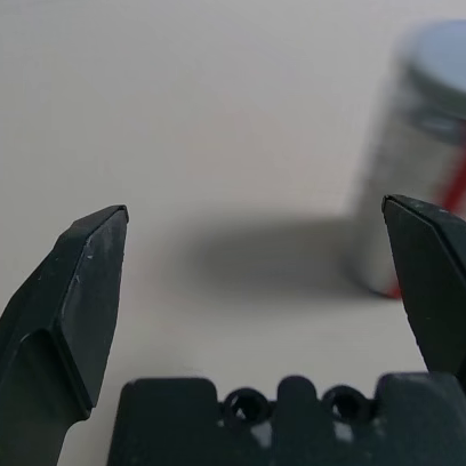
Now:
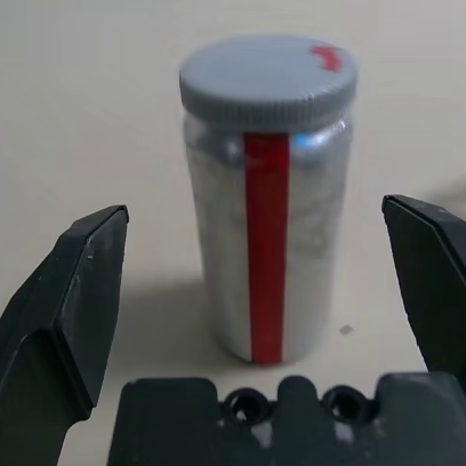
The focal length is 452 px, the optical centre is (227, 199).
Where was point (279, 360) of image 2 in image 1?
hidden
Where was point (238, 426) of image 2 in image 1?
on the gripper
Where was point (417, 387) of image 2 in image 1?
on the gripper
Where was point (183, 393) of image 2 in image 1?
on the gripper
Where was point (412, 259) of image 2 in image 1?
on the gripper
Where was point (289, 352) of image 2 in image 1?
hidden
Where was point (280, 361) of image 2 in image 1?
hidden
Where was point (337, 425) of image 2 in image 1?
on the gripper
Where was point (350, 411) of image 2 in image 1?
on the gripper
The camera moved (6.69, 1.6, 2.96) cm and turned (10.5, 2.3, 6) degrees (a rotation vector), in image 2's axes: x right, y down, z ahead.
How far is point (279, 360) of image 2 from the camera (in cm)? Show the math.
In image 1: hidden, so can't triangulate
Depth by eye ≈ 17.8 cm
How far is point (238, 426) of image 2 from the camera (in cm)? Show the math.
In image 1: it moves with the camera, so can't triangulate
Depth by eye ≈ 5.7 cm
